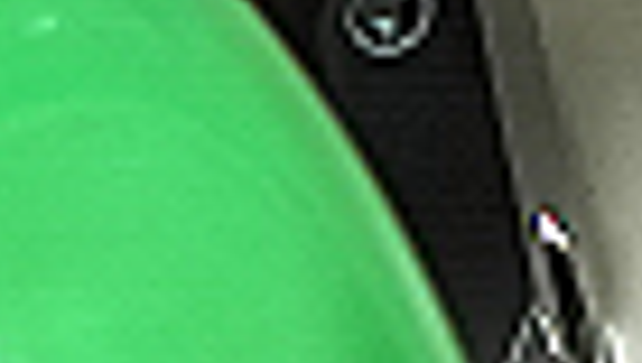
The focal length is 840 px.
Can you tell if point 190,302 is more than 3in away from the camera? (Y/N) Y
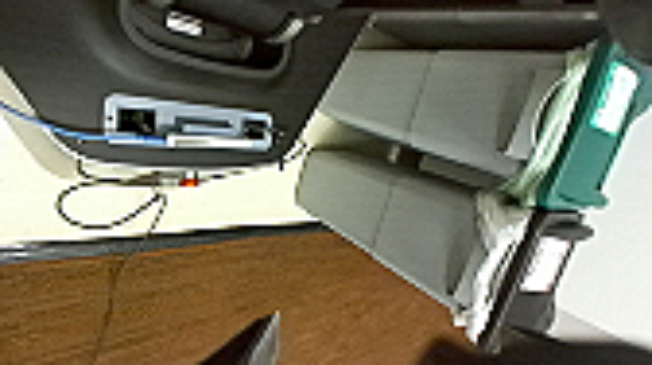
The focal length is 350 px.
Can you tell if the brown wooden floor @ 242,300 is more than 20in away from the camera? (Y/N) Y
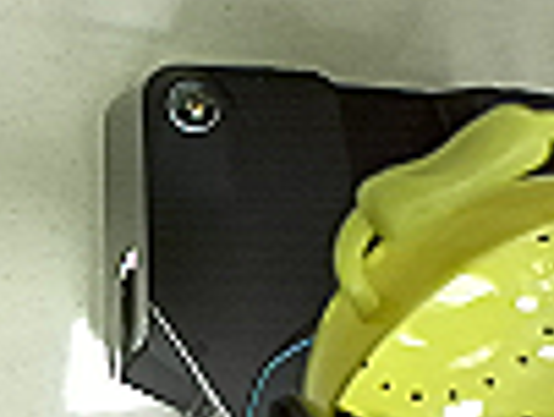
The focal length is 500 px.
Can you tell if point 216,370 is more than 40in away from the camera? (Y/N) N
